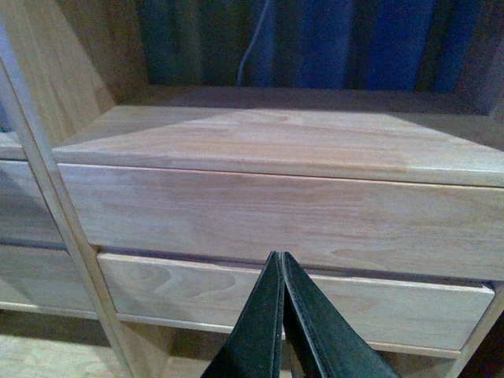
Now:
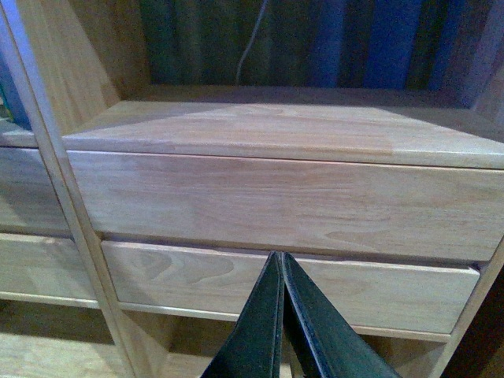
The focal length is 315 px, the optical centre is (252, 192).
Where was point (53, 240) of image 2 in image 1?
[47, 252]
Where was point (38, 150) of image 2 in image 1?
[27, 162]
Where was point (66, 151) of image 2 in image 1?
[57, 164]
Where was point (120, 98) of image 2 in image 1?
[115, 102]
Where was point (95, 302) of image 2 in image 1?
[93, 313]
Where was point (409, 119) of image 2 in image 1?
[422, 128]
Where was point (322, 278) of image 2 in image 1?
[327, 294]
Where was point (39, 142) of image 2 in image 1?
[28, 155]
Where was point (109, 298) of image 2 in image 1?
[106, 309]
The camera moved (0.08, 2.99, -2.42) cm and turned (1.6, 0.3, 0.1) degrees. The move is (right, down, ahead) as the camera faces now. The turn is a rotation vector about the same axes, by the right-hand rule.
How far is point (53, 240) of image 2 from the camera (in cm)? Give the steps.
Match in image 1: (47, 252)
Lens distortion: small
Without the rotation = (47, 252) rotated by (-1.6, -0.3, -0.1) degrees = (44, 262)
Parallax in y = 262 − 240 = 22 px
Pixels from centre = 262 − 192 = 70 px
Depth = (focal length × move down − pixels from centre × move ahead) ÷ parallax = (315 × 2.99 − 70 × (-2.42)) ÷ 22 = (941.85 − (-169.4)) ÷ 22 = 1111.25 ÷ 22 = 50.5 cm
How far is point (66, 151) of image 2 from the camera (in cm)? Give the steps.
Match in image 1: (57, 164)
Lens distortion: small
Without the rotation = (57, 164) rotated by (-1.6, -0.3, -0.1) degrees = (55, 173)
Parallax in y = 173 − 151 = 22 px
Pixels from centre = 173 − 192 = -19 px
Depth = (focal length × move down − pixels from centre × move ahead) ÷ parallax = (315 × 2.99 − (-19) × (-2.42)) ÷ 22 = (941.85 − 45.98) ÷ 22 = 895.87 ÷ 22 = 40.7 cm
